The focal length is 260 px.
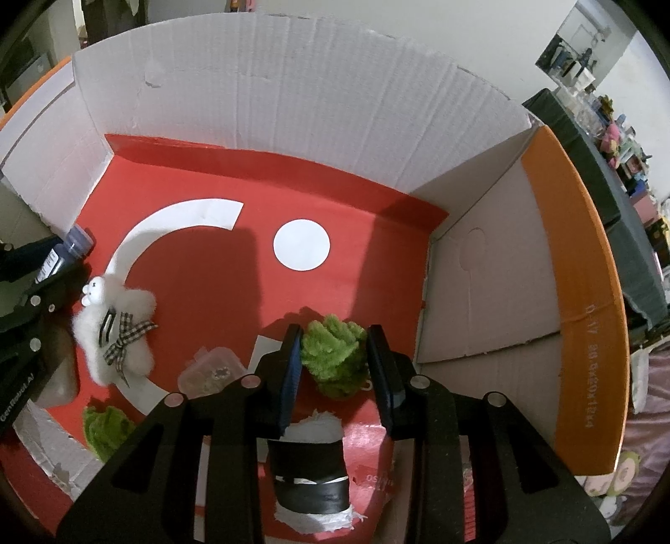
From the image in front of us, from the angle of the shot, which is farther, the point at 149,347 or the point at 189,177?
the point at 189,177

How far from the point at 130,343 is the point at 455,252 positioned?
187 millimetres

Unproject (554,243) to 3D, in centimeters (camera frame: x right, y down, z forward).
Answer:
(8.2, -1.1, 7.0)

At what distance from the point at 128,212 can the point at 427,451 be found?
0.624 ft

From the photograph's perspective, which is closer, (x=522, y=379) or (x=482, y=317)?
(x=522, y=379)

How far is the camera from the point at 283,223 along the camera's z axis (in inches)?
5.85

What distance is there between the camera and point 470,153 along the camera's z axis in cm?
11.1

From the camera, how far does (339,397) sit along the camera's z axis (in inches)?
4.25

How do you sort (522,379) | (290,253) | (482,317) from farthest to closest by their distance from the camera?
(290,253) → (482,317) → (522,379)

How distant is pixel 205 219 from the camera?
0.138 meters

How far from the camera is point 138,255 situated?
0.119 meters

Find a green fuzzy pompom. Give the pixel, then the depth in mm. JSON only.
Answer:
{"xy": [333, 360], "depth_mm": 105}

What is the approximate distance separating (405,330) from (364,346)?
4.3 cm

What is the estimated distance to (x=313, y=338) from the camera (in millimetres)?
109

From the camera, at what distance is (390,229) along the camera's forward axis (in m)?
0.162

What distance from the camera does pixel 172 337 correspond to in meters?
0.111

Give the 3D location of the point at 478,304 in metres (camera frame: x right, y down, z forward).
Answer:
(0.070, 0.015, 0.110)

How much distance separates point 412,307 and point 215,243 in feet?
0.394
